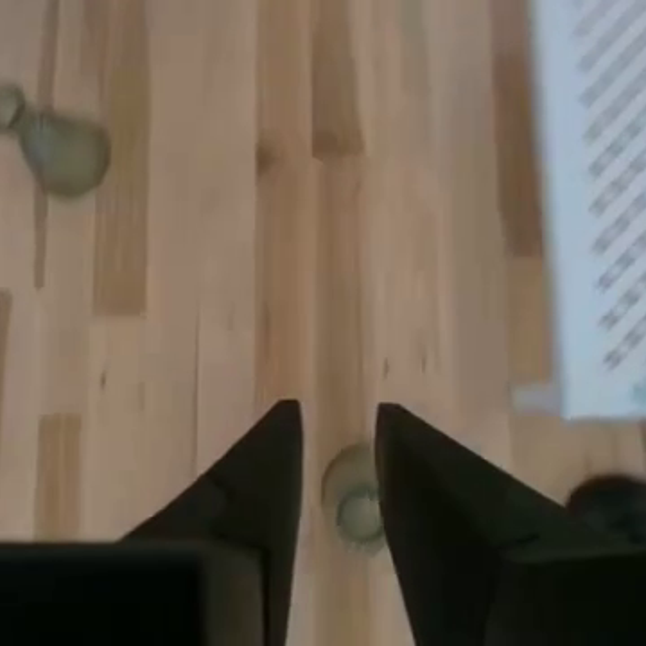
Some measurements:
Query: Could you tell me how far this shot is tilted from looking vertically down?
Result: 12°.
